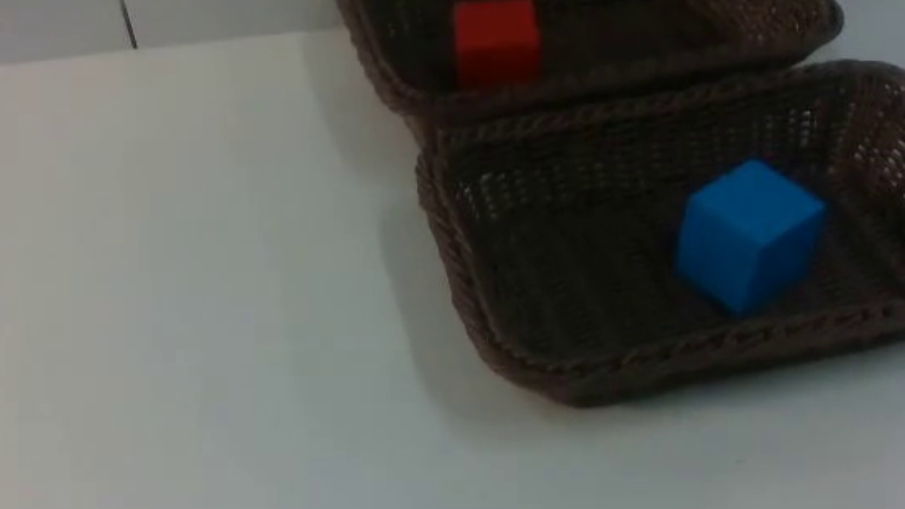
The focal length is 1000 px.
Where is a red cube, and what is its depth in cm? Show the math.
Position in the image: (495, 30)
Edges: (455, 46), (539, 39)
Apparent size = sqrt((539 - 455)^2 + (46 - 39)^2) = 84 px
Real size: about 5.0 cm
Distance = focal length * real size / apparent size = 1000 * 5.0 / 84 = 59.5 cm
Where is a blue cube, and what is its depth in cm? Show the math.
Position in the image: (751, 232)
Edges: (708, 293), (787, 180)
Apparent size = sqrt((787 - 708)^2 + (293 - 180)^2) = 138 px
Real size: about 6.9 cm
Distance = focal length * real size / apparent size = 1000 * 6.9 / 138 = 50.0 cm
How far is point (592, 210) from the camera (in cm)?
58.8
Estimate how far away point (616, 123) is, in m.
0.569
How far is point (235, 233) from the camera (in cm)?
60.6
